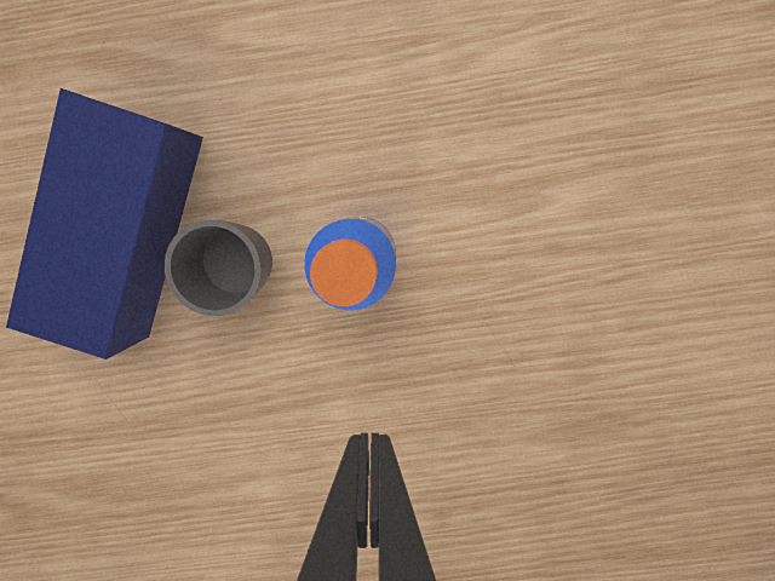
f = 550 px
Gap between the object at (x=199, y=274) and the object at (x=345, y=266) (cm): 3.2
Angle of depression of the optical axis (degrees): 81
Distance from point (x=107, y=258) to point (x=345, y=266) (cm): 15.4
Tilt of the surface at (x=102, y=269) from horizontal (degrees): 0
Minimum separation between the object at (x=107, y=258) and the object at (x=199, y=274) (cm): 1.4
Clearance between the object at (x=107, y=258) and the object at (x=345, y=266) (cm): 9.6
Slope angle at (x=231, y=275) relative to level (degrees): 0
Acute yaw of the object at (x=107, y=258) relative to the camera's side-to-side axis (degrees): 72
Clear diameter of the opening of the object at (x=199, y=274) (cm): 5.0
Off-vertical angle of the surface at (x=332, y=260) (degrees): 90
